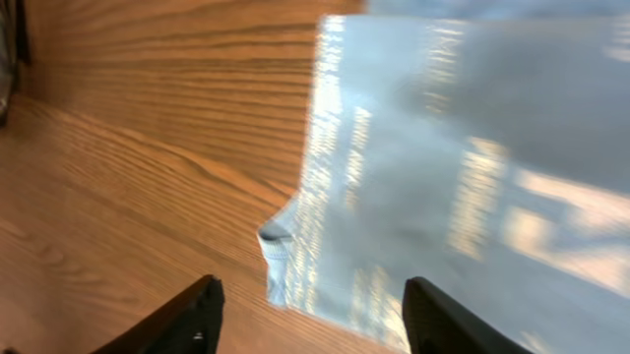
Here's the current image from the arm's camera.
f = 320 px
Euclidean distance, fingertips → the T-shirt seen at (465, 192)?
0.119 m
